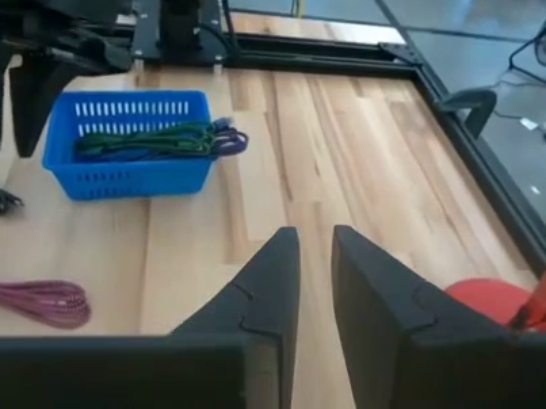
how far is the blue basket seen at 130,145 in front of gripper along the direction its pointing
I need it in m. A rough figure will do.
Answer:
Still 0.30 meters.
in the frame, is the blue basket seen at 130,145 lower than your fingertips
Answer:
No.
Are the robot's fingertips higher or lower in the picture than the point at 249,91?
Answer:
The robot's fingertips are lower in the picture.
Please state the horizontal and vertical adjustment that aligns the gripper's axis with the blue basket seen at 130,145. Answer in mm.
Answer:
Shift 150 millimeters left and 69 millimeters down.
